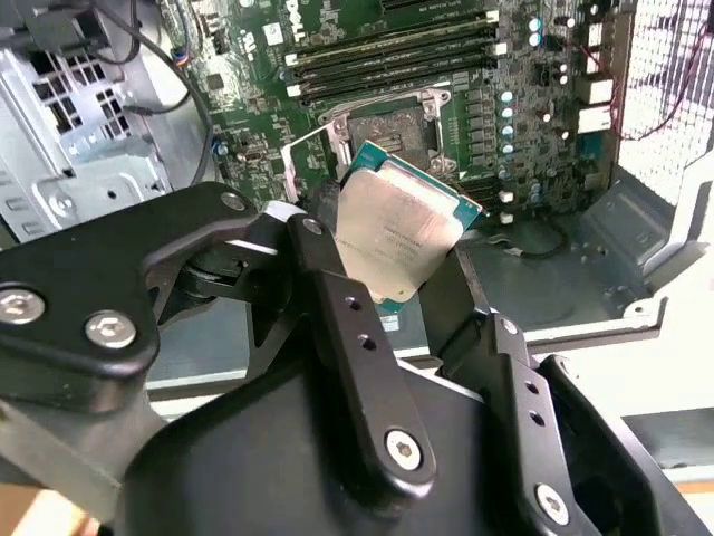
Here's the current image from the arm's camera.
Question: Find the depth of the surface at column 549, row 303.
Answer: 11.6 inches.

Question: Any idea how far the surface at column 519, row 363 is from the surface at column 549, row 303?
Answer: 8.5 inches.

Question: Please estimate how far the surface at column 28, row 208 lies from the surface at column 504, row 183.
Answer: 14.0 inches.

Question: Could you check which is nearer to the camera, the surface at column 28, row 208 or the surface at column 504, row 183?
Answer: The surface at column 28, row 208.

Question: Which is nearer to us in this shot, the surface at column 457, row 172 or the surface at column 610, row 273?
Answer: The surface at column 610, row 273.

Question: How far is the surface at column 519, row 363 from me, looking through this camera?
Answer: 3.9 inches.

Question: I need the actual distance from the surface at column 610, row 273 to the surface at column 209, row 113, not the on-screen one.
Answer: 12.3 inches.

